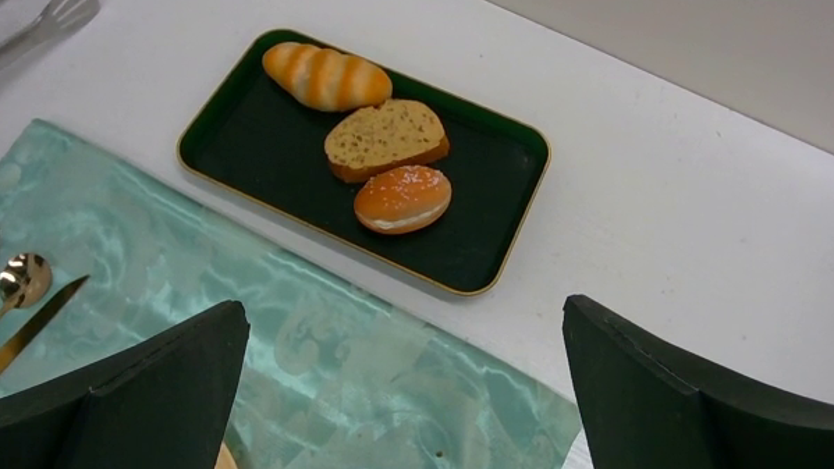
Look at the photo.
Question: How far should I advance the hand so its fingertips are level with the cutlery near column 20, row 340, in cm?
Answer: About 14.0 cm

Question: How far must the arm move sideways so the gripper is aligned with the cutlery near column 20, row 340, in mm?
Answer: 319 mm to the left

